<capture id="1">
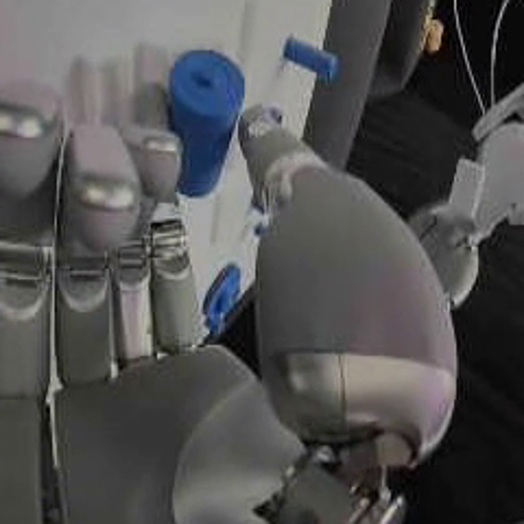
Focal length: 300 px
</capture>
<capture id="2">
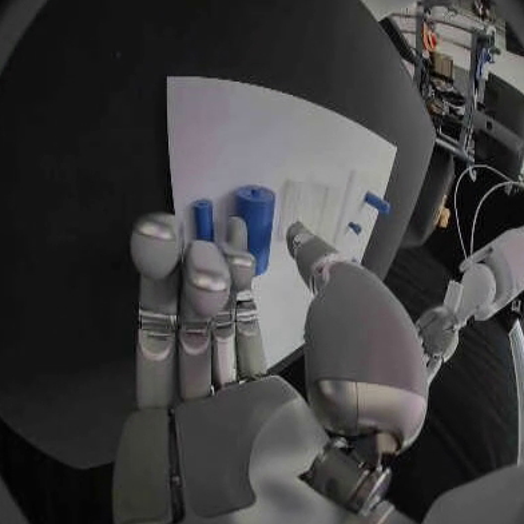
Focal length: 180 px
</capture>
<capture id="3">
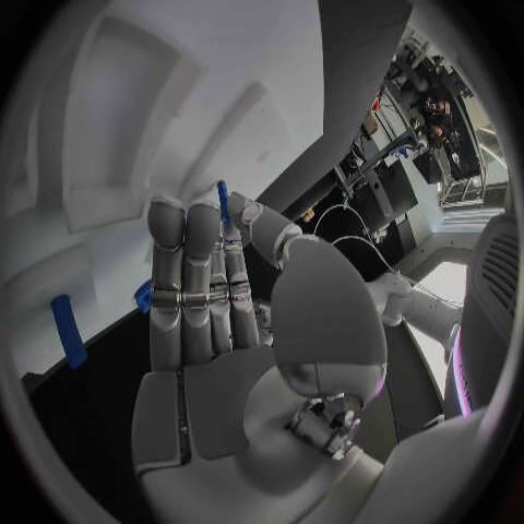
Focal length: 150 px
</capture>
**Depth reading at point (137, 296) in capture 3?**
About 18 cm.

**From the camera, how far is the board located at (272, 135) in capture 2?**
About 14 cm.

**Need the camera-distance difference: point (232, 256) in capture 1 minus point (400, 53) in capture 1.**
About -78 cm.

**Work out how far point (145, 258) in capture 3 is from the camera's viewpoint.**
About 14 cm.

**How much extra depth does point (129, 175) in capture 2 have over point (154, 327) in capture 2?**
About 3 cm.

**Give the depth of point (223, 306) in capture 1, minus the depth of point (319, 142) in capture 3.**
14 cm.

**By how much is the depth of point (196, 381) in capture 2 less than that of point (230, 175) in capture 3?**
5 cm.

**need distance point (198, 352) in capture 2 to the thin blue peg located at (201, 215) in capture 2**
About 8 cm.

